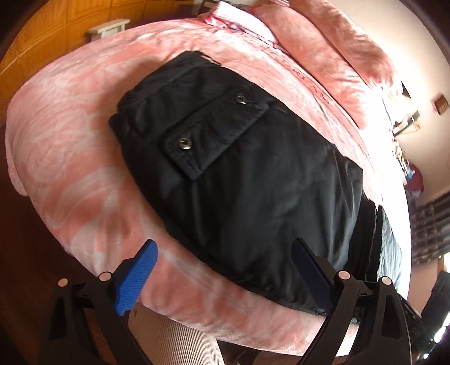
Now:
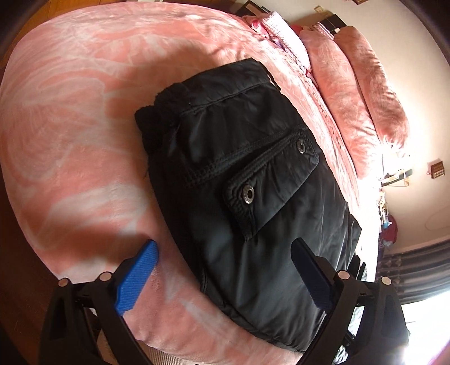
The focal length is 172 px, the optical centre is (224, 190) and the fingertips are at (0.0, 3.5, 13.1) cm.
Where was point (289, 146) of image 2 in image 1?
[226, 101]
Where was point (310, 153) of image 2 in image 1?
[253, 101]
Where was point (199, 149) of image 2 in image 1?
[143, 125]
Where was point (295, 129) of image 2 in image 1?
[232, 87]
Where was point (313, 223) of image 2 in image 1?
[272, 158]
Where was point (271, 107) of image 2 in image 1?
[205, 79]
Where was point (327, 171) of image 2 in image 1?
[283, 113]
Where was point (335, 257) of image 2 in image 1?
[324, 196]
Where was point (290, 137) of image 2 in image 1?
[226, 94]
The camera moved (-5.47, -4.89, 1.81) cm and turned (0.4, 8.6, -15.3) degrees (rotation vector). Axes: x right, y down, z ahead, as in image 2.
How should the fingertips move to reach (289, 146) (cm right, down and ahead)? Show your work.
In image 1: (226, 101)
Lens distortion: small
Corrected for the turn = (226, 101) rotated by (-0.4, -8.6, 15.3) degrees = (224, 103)
Disparity in x = 224 - 289 = -65 px
Pixels from centre = 224 - 224 = 0 px
Depth = (focal length * move right - pixels from centre * move ahead) / disparity = (172 * (-5.47) - 0 * 1.81) / (-65) = (-940.84 - 0) / (-65) = -940.84 / (-65) = 14.5 cm
Right of the camera ~ 6.0 cm
Down from the camera ~ -4.0 cm
From the fingertips = (right, down, depth) - fingertips = (6.0, -4.0, 14.5) - (0.0, 3.5, 13.1) = (6.0, -7.5, 1.4) cm
Would closing now pinch that exact spot? no
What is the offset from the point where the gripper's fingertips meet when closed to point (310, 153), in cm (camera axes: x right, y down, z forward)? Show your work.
In image 1: (253, 101)
Lens distortion: large, but it has little effect on this depth
Corrected for the turn = (253, 101) rotated by (-0.4, -8.6, 15.3) degrees = (249, 112)
Disparity in x = 249 - 310 = -61 px
Pixels from centre = 249 - 224 = 25 px
Depth = (focal length * move right - pixels from centre * move ahead) / disparity = (172 * (-5.47) - 25 * 1.81) / (-61) = (-940.84 - 45.25) / (-61) = -986.09 / (-61) = 16.2 cm
Right of the camera ~ 9.1 cm
Down from the camera ~ -3.9 cm
From the fingertips = (right, down, depth) - fingertips = (9.1, -3.9, 16.2) - (0.0, 3.5, 13.1) = (9.1, -7.4, 3.1) cm
Would closing now pinch that exact spot? no
